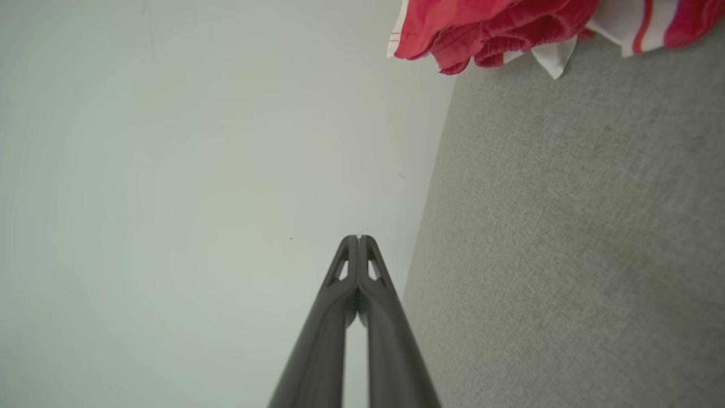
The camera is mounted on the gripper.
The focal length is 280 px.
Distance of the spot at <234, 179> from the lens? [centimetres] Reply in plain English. Estimated at 41.0 centimeters.
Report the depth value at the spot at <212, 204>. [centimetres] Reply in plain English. 42.2 centimeters.
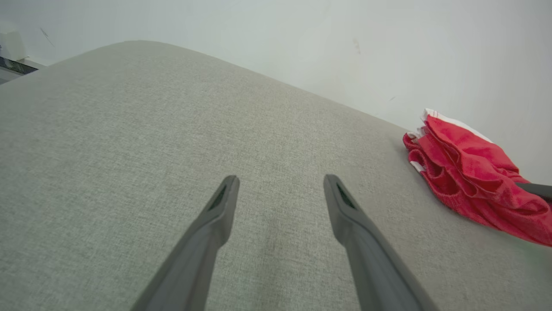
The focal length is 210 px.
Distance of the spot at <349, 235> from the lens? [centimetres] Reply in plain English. Estimated at 7.4 centimeters.
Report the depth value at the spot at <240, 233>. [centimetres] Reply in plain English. 14.9 centimeters.
